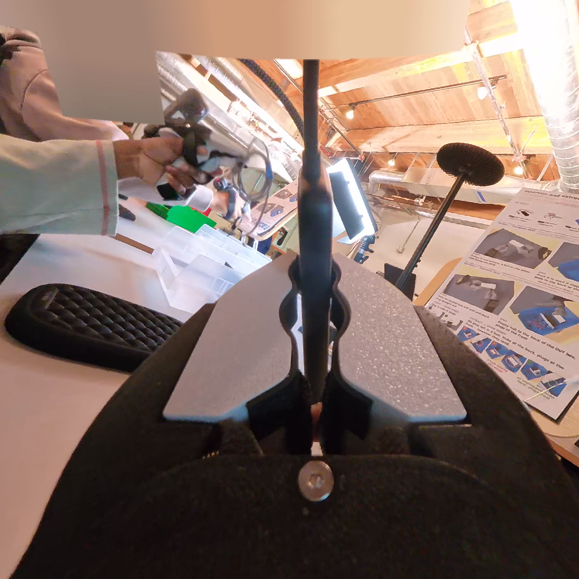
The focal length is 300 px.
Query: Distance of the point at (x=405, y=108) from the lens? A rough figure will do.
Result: Along the camera's viewing axis, the point at (x=405, y=108) is 154 inches out.
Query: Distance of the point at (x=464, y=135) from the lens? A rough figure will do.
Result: Along the camera's viewing axis, the point at (x=464, y=135) is 133 inches out.
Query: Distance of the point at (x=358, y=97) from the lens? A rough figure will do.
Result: Along the camera's viewing axis, the point at (x=358, y=97) is 167 inches out.
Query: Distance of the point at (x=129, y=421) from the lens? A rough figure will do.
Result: Along the camera's viewing axis, the point at (x=129, y=421) is 3 inches out.
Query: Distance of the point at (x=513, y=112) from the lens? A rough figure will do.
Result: Along the camera's viewing axis, the point at (x=513, y=112) is 117 inches out.
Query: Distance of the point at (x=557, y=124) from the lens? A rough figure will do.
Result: Along the camera's viewing axis, the point at (x=557, y=124) is 75 inches out.
